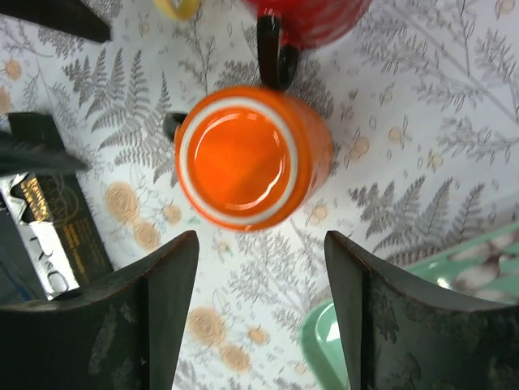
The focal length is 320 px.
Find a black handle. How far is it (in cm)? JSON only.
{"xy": [173, 119], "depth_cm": 22.5}
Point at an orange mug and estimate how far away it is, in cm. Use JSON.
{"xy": [255, 152], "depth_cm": 17.2}
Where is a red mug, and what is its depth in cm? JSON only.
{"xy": [290, 26], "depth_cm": 18.2}
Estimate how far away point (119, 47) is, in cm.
27.6
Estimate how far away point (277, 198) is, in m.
0.173
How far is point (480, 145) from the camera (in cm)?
21.1
